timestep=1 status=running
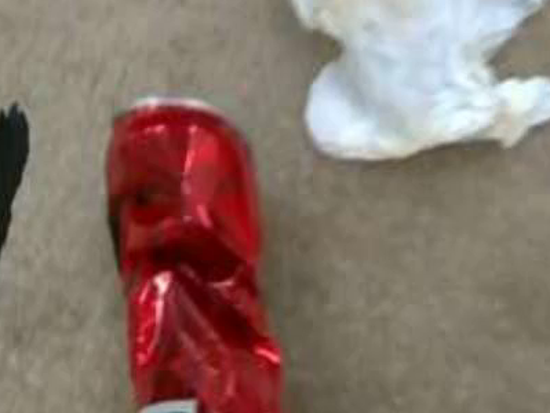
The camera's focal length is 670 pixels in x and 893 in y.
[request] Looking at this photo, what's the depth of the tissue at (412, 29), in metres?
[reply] 0.236
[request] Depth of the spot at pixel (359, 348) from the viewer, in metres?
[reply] 0.220
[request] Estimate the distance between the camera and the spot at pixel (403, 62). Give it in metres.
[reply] 0.233
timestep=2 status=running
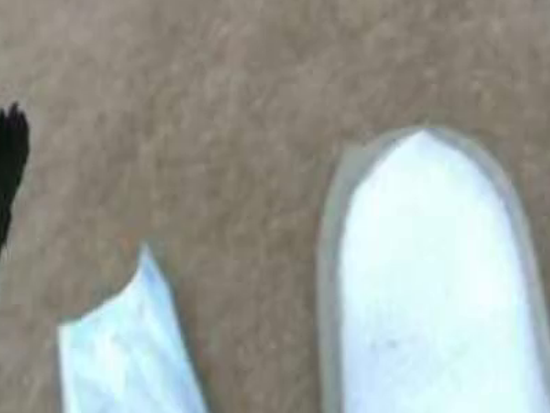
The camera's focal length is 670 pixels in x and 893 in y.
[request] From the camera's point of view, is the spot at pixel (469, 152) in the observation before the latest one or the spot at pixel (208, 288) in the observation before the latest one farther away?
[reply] spot at pixel (469, 152) in the observation before the latest one
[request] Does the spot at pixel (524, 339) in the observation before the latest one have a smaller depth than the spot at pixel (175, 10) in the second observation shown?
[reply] Yes
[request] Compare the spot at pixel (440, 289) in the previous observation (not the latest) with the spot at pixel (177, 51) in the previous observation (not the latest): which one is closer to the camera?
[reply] spot at pixel (440, 289) in the previous observation (not the latest)
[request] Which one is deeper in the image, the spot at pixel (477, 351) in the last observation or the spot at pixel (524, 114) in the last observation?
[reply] spot at pixel (524, 114) in the last observation
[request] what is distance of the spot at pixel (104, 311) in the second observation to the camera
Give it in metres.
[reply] 0.272
